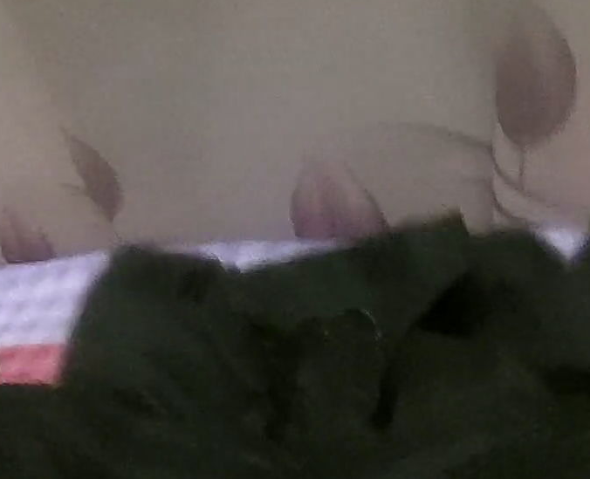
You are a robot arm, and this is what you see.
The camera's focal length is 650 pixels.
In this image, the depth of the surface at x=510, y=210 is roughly 30.6 cm.
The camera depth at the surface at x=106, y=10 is 29.7 cm.
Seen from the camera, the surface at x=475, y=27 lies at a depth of 26.2 cm.
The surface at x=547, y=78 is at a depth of 26.5 cm.
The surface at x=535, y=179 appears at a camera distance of 29.5 cm.
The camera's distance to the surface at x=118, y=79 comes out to 31.7 cm.
